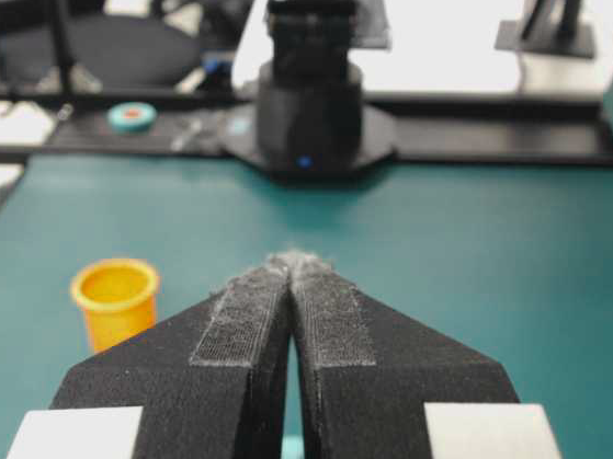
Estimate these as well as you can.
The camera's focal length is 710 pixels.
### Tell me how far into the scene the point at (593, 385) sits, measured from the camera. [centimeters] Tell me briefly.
The camera is 44.8 cm from the point at (593, 385).

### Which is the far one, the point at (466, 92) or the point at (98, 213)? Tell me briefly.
the point at (466, 92)

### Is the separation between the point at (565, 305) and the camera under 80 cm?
yes

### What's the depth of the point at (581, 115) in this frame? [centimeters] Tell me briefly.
The depth is 79.7 cm.

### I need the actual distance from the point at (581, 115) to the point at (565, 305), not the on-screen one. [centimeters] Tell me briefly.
Close to 35.1 cm.

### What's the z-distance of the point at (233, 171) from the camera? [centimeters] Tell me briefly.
I'd estimate 69.3 cm.

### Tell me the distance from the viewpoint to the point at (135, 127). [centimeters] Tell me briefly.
About 75.3 cm from the camera.

